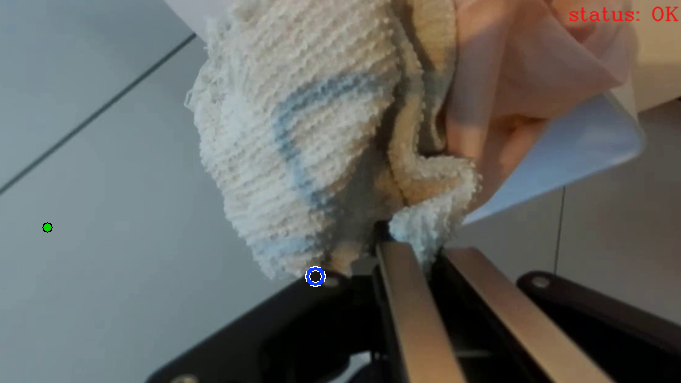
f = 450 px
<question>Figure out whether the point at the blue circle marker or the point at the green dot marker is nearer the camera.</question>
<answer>the point at the blue circle marker</answer>
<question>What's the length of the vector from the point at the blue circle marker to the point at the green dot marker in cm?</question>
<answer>80.4 cm</answer>
